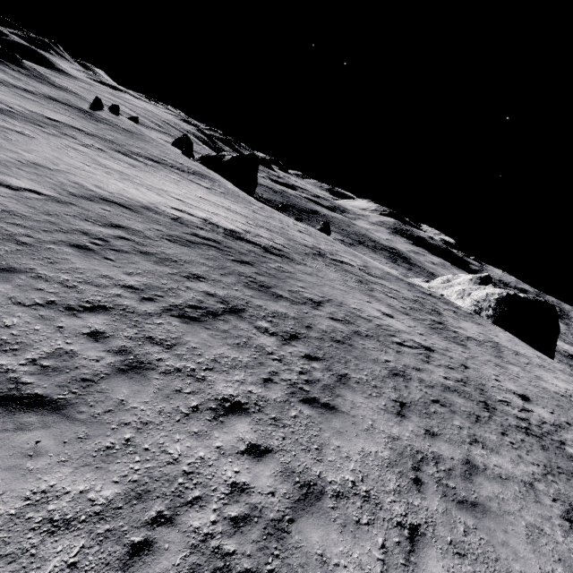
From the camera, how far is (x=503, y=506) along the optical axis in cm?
714

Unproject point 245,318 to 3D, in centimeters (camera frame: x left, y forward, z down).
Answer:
(137, 962, 107)

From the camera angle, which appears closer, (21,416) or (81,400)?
(21,416)

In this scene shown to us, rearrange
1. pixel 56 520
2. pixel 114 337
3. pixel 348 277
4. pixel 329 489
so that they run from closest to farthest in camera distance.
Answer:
1. pixel 56 520
2. pixel 329 489
3. pixel 114 337
4. pixel 348 277

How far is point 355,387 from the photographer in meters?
8.91

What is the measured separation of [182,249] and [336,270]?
1242 cm

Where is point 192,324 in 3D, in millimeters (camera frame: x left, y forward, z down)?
(2640, 8008, 1064)

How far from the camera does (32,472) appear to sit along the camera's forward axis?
3.74m

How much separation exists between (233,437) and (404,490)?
3939 mm

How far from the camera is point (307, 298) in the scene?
1387 cm

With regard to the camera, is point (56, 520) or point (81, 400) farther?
point (81, 400)

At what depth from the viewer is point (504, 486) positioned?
309 inches

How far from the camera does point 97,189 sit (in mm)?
14219

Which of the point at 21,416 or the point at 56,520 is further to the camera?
the point at 21,416

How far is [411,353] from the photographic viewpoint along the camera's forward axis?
44.6ft

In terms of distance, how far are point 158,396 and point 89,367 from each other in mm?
1392

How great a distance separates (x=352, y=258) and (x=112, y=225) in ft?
73.6

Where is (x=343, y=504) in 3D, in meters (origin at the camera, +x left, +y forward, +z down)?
(-1.05, 5.27, 4.01)

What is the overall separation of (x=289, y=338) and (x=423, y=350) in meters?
8.67

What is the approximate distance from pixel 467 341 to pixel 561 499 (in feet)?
41.4

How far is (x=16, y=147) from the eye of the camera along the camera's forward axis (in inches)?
566

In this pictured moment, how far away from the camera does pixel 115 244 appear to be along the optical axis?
397 inches

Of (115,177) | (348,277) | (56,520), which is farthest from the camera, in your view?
(348,277)
